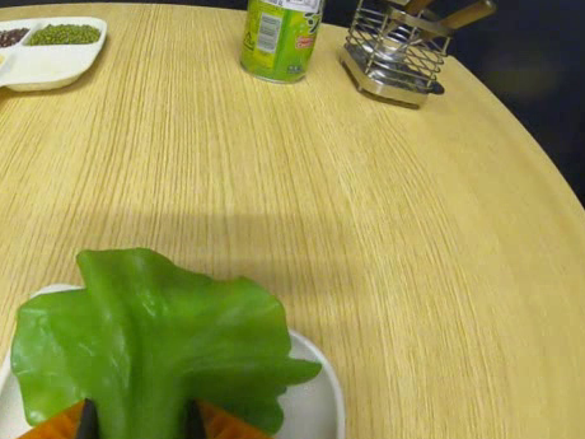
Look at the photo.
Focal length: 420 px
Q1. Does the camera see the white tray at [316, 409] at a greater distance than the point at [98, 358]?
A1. Yes.

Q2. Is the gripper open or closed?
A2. At least partly open.

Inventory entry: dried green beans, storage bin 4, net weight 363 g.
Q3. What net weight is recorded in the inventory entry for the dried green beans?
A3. 363 g

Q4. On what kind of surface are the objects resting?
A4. The objects are resting on a light wood-grain tabletop.

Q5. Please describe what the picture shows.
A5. A gripper is positioned at a green lettuce-like leaf over a white plate, with a green can, a metal wire utensil holder and a white divided dish farther back on the table.

